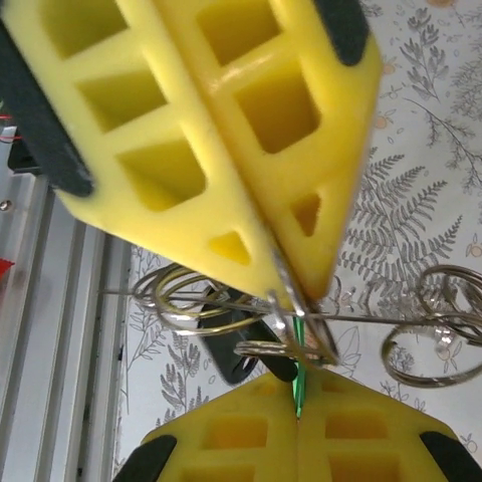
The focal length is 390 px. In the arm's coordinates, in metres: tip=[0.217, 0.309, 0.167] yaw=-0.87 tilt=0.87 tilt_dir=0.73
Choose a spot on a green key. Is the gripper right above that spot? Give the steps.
Green key: pixel (296, 384)
Going straight down, the gripper lands at: (307, 407)
Offset right in the image ≈ 0.000 m
Offset up in the image ≈ 0.000 m
Image right, in the arm's axes = (cos(yaw), sin(yaw)) = (cos(-0.87), sin(-0.87)) = (0.645, -0.764)
Image up, in the arm's axes = (-sin(yaw), cos(yaw)) = (0.764, 0.645)
Move = offset right × image right + offset up × image up = 0.000 × (0.645, -0.764) + 0.000 × (0.764, 0.645) = (0.000, 0.000) m
Goal = tip + move = (0.217, 0.309) + (0.000, 0.000) = (0.217, 0.309) m
Length of the move = √(0.000² + 0.000²) = 0.000 m
Lined up (within 0.02 m)? 0.000 < 0.02, so yes
